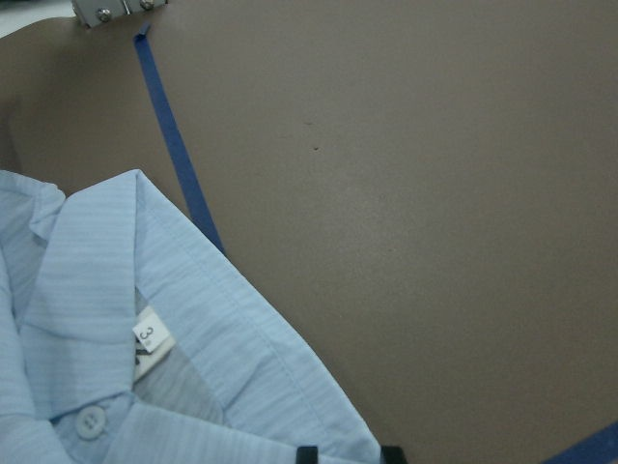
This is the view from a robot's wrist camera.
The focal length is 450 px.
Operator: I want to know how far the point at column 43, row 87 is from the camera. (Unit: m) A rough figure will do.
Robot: 0.31 m
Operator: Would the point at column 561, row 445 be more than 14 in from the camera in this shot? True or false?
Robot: false
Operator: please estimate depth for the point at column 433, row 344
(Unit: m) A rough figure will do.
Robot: 0.19 m
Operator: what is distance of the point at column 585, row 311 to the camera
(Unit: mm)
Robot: 192 mm
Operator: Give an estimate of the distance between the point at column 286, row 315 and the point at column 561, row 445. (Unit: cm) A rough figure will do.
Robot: 12 cm
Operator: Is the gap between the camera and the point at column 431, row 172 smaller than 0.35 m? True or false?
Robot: true
